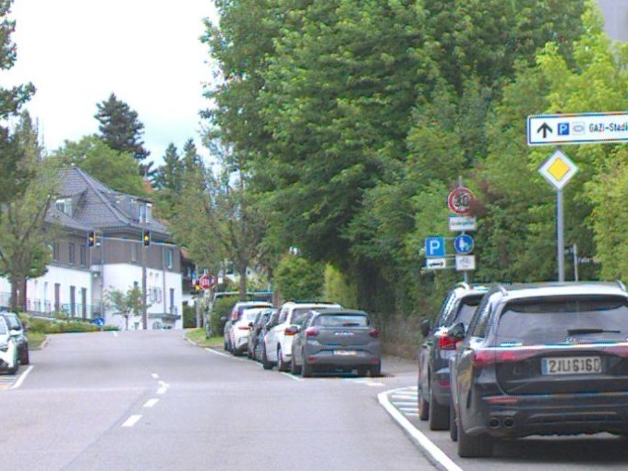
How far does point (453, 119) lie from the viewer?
257 ft

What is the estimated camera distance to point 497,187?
69.4 meters

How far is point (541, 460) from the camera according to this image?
2705 centimetres

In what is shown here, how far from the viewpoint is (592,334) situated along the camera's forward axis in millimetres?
26423

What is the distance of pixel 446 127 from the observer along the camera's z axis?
7723 cm

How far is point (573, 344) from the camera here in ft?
86.9

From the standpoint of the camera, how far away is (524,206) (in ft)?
226

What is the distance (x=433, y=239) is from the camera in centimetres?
7698
